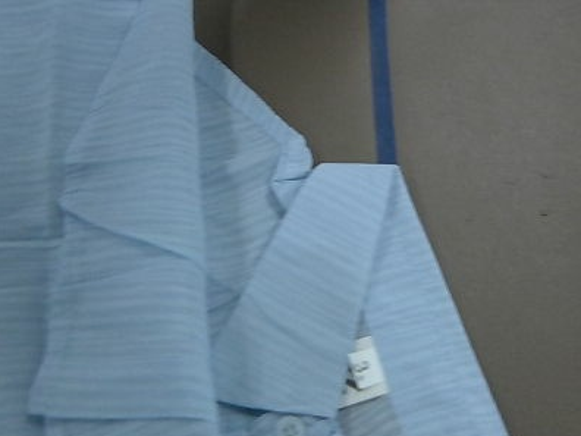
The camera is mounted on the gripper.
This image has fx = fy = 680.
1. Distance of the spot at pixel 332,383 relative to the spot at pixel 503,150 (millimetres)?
around 146 mm
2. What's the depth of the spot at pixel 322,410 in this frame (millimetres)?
around 281 mm
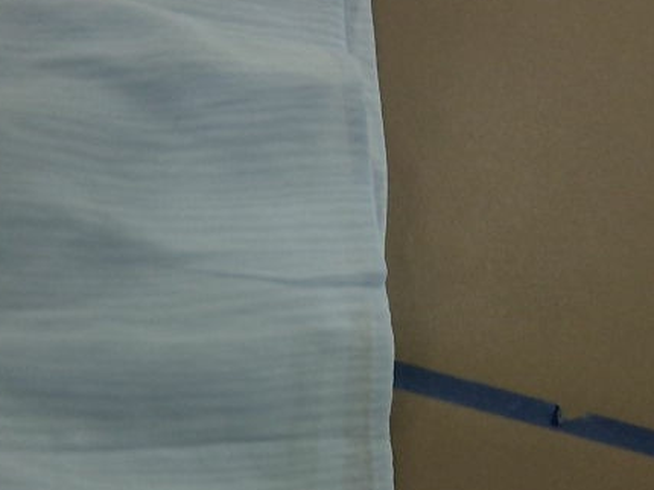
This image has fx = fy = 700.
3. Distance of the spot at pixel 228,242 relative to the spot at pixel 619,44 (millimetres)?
around 209 mm
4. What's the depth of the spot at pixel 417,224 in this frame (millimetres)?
around 276 mm
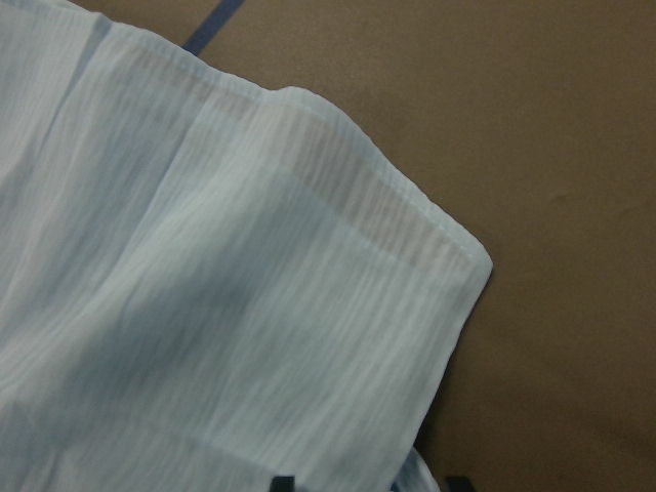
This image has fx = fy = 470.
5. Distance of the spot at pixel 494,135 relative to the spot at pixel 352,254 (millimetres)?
around 69 mm
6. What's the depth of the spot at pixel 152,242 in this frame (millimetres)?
around 193 mm
